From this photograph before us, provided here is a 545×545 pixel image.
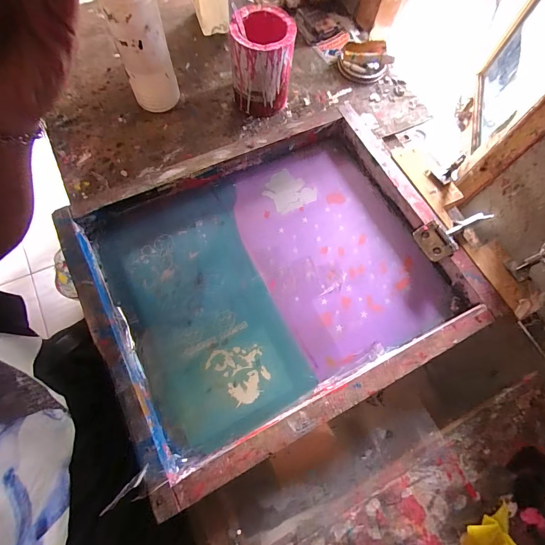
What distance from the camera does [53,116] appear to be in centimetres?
58.8

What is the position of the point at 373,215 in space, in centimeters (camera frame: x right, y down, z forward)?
(18.2, -10.2, 58.6)

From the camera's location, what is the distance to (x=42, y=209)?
37.41 inches

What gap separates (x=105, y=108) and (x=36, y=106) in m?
0.48

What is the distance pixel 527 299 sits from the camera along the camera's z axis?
1.632ft

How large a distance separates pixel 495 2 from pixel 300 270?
1.96 metres

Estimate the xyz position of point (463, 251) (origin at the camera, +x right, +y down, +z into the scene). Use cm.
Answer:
(30.5, -3.4, 52.2)

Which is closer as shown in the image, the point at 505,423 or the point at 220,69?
the point at 505,423

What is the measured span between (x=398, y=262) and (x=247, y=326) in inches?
10.88

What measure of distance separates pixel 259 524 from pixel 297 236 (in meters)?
0.41

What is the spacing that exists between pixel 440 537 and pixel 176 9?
3.480 ft

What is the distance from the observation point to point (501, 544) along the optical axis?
1.357 feet

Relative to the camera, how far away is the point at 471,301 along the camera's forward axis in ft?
1.67

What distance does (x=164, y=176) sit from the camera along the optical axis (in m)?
0.53

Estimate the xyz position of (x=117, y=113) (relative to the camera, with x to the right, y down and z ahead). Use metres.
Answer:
(-0.290, -0.297, 0.609)

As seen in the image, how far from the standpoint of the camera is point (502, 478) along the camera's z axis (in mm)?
447

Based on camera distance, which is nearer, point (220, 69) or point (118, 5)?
point (118, 5)

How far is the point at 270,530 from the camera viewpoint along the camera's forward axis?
41.1 centimetres

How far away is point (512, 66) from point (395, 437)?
1.39 metres

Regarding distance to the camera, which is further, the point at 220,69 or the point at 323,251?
the point at 220,69

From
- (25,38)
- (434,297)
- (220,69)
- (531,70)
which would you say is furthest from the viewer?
(531,70)

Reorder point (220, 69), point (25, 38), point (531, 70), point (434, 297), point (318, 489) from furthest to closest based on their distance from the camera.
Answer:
point (531, 70), point (220, 69), point (434, 297), point (318, 489), point (25, 38)

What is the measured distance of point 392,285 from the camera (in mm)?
538
